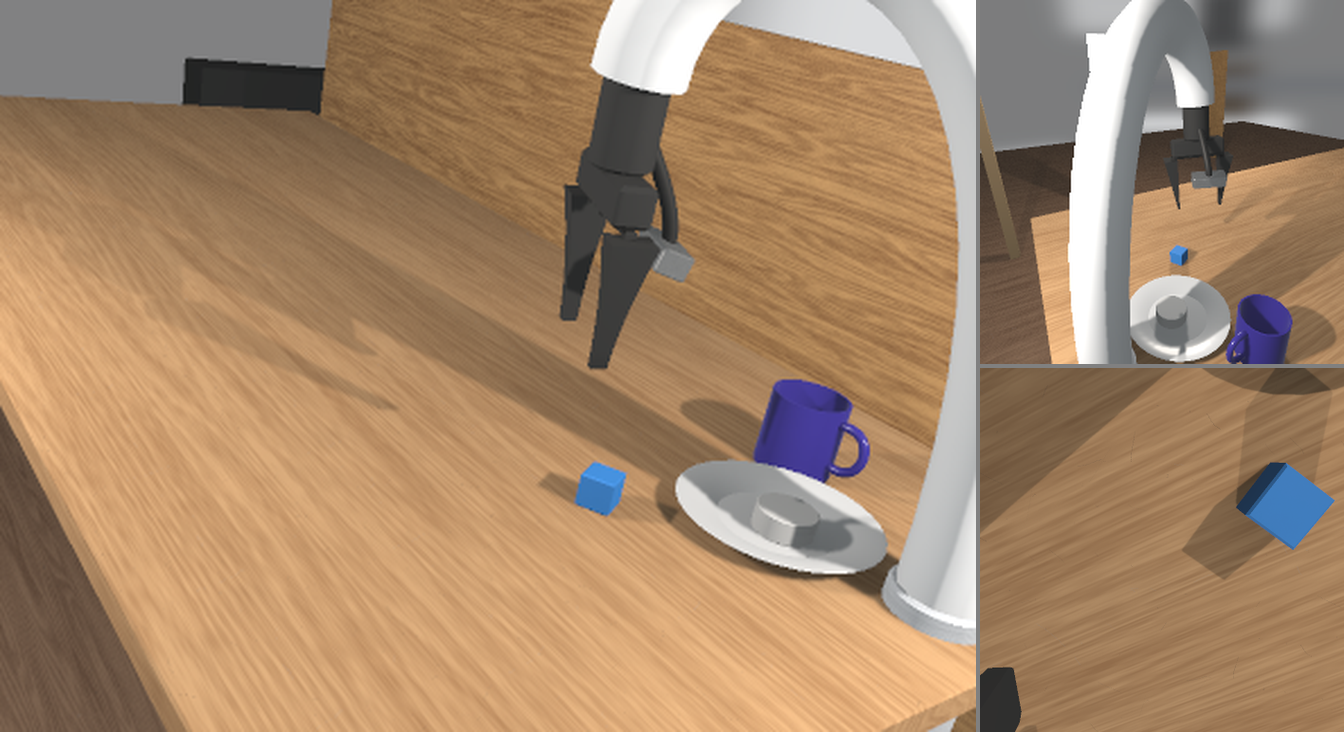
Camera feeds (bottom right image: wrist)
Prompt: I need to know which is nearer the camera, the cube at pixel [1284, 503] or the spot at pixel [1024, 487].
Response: cube at pixel [1284, 503]

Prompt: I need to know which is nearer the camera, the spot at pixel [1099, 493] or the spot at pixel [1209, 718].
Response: spot at pixel [1099, 493]

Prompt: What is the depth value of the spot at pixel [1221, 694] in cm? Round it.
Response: 24

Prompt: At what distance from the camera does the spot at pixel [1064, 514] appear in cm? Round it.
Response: 21

